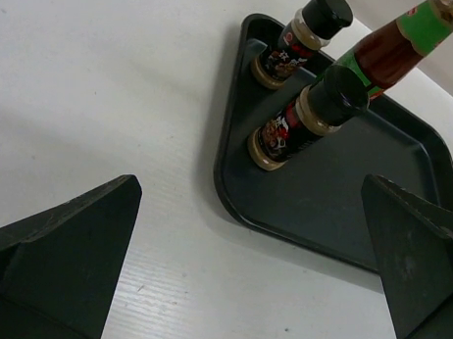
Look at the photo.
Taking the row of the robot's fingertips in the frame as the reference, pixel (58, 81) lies above it.
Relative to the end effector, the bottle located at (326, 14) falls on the right.
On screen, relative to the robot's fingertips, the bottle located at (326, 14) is higher.
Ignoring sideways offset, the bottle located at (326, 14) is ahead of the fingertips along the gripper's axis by 20 centimeters.
